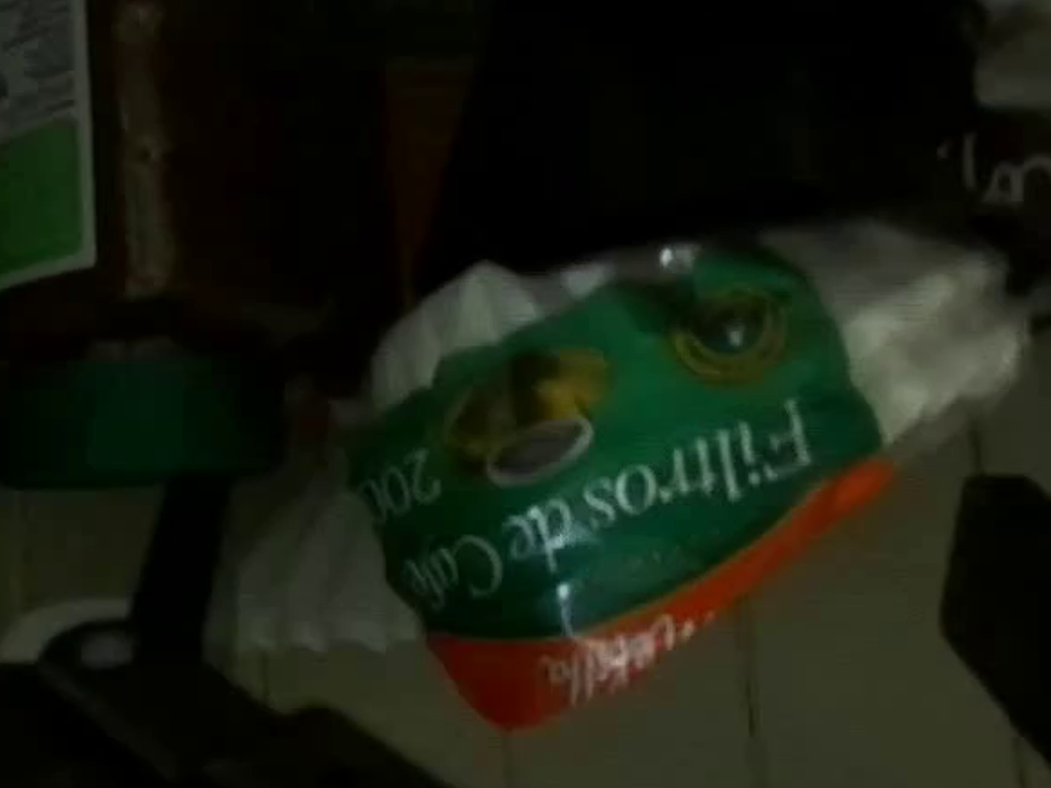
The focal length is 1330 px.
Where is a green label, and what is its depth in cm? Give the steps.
Pixel: (613, 444)
Opposite edges: (551, 317), (674, 590)
Size in pixels = sqrt((674 - 551)^2 + (590 - 317)^2) = 299 px
True size: about 4.6 cm
Depth = focal length * true size / size in pixels = 1330 * 4.6 / 299 = 20.5 cm
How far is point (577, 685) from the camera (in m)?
0.208
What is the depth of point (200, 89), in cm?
27.4
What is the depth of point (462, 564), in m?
0.215
